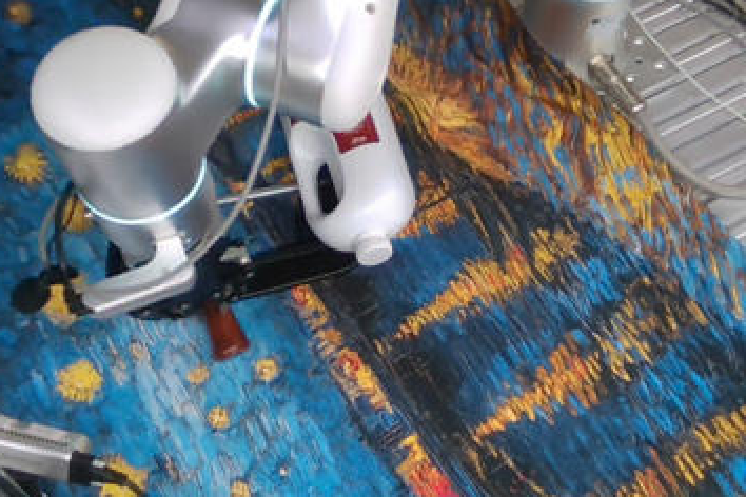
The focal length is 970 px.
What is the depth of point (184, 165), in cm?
69.3
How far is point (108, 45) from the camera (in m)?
0.607
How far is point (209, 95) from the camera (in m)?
0.674
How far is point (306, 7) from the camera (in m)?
0.672
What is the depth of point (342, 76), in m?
0.674
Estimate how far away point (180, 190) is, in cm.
70.8
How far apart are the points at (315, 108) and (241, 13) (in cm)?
8.4
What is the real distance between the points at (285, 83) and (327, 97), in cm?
3.2
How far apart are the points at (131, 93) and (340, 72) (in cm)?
14.9
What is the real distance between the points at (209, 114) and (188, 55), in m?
0.052
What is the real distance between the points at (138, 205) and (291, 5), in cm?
17.9
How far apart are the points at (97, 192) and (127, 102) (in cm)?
10.4
